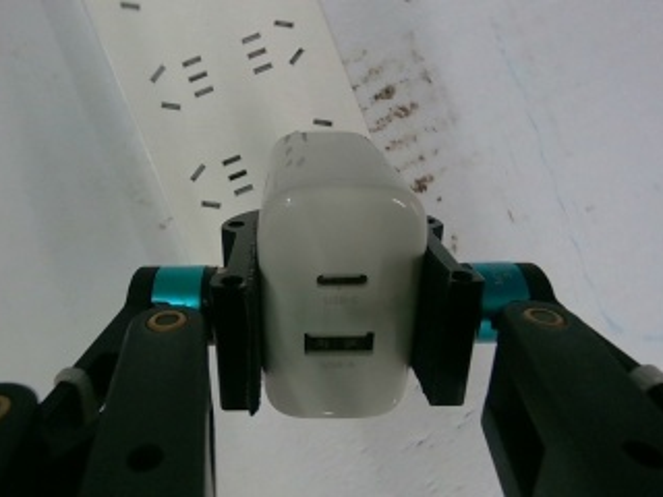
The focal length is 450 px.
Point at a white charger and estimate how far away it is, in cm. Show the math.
Pixel: (338, 301)
Edge pixels: (262, 274), (419, 274)
Apparent span = 419 − 262 = 157 px
Real span ≈ 3.1 cm
Distance from the camera = focal length × real span ÷ apparent span = 450 × 3.1 ÷ 157 = 8.9 cm
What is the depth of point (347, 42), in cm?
20.7
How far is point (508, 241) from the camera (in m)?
0.21
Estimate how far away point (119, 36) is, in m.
0.18
